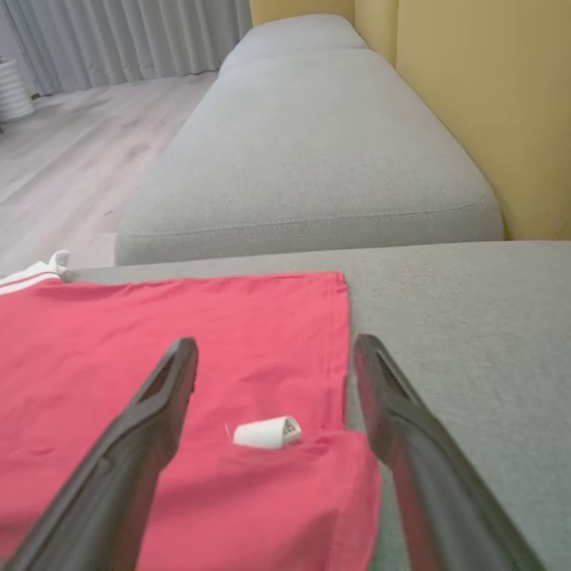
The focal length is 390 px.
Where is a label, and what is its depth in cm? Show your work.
Location: (269, 432)
Endpoints: (233, 442), (300, 428)
Span in the image = sqrt((300 - 233)**2 + (442 - 428)**2) = 68 px
Actual span ~ 3.6 cm
Depth = focal length * actual span / span in the image = 390 * 3.6 / 68 = 20.6 cm
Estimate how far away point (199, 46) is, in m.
3.053
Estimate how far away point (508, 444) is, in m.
0.210
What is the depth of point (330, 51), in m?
1.196
